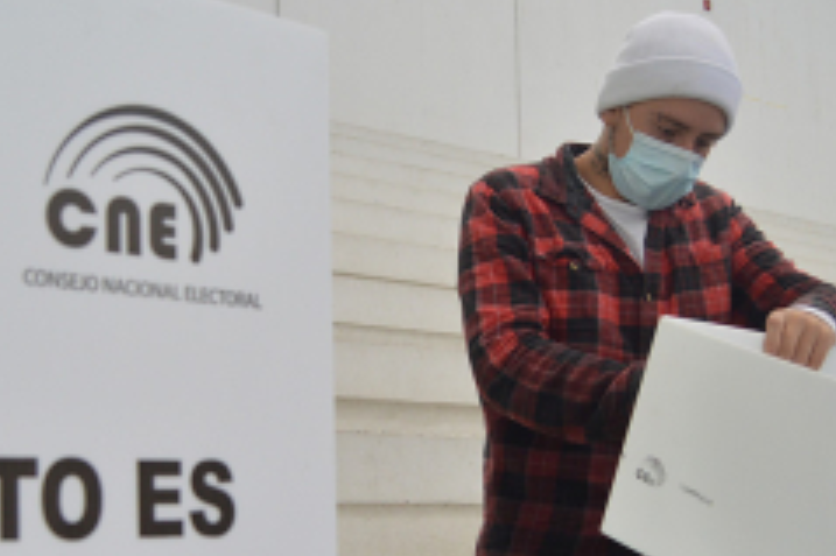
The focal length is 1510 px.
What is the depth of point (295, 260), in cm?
158.8
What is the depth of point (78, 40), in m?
1.51
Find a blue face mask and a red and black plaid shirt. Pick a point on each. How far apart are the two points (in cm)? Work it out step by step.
Blue face mask: at (652, 173), depth ≈ 237.8 cm
Red and black plaid shirt: at (592, 365), depth ≈ 212.7 cm
Difference in the image plane ≈ 33.6 cm
Depth difference = 237.8 - 212.7 = 25.1 cm
Distance = √(difference in the image plane² + depth difference²) = √(33.6² + 25.1²) = 41.9 cm
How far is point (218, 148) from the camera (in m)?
1.57
